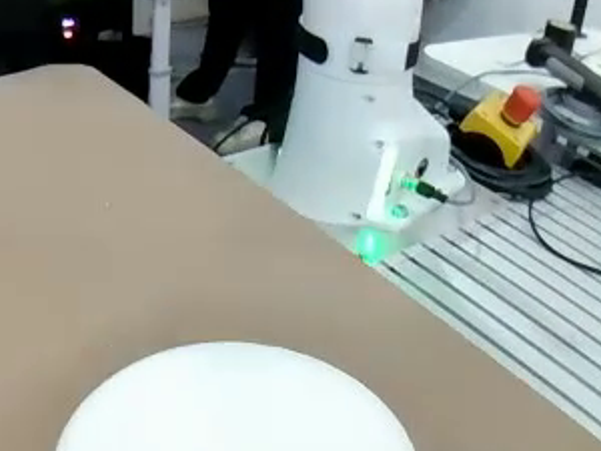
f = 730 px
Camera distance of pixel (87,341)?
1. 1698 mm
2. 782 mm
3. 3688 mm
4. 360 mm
4. 360 mm
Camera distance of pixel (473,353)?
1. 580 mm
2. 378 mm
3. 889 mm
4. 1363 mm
2. 378 mm
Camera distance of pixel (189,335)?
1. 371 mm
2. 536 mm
1. 371 mm
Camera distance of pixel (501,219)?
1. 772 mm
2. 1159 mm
1. 772 mm
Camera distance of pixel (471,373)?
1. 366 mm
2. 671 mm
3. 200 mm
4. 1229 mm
1. 366 mm
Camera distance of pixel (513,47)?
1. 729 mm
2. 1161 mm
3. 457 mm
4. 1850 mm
2. 1161 mm
